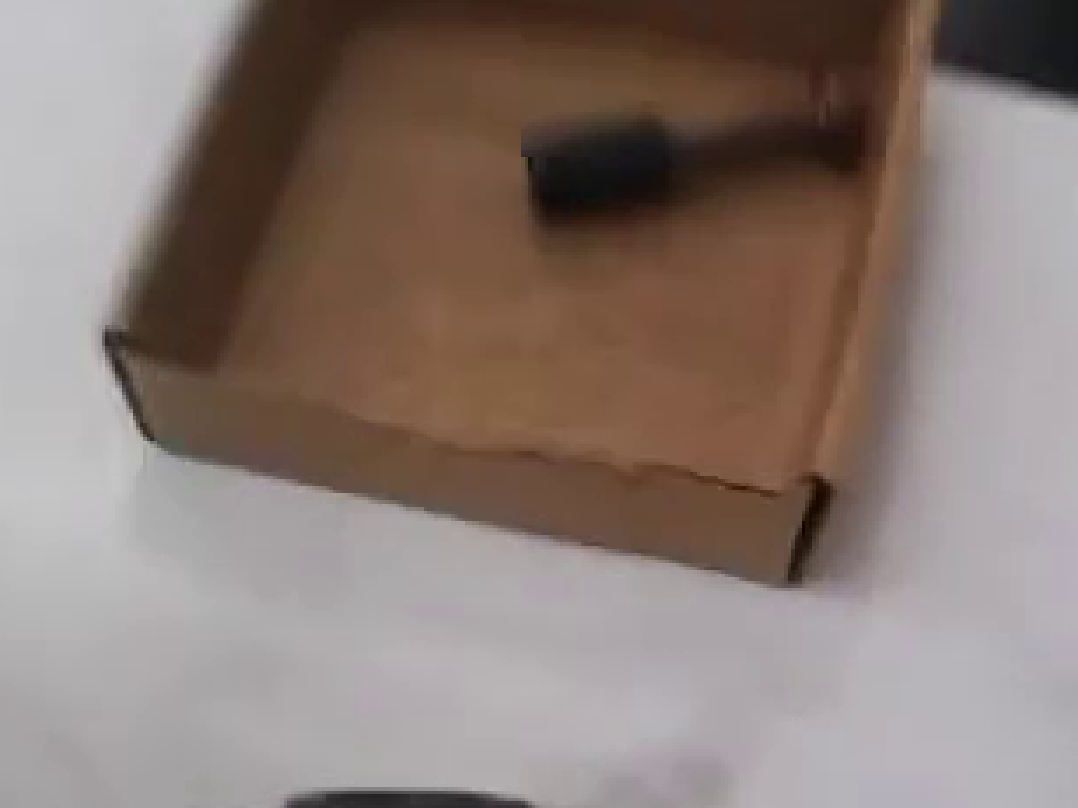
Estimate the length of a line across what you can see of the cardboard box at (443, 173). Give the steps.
True size ≈ 15.5 cm
Opposite edges: (202, 122), (890, 268)
Apparent size = √((890 − 202)² + (268 − 122)²) = 703 px
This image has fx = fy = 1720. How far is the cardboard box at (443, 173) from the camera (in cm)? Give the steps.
Distance = focal length × true size / apparent size = 1720 × 15.5 / 703 = 37.9 cm
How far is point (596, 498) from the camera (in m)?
0.350
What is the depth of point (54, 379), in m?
0.402
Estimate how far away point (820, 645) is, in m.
0.351
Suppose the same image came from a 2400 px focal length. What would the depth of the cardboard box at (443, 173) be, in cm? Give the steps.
Distance = focal length × true size / apparent size = 2400 × 15.5 / 703 = 52.9 cm
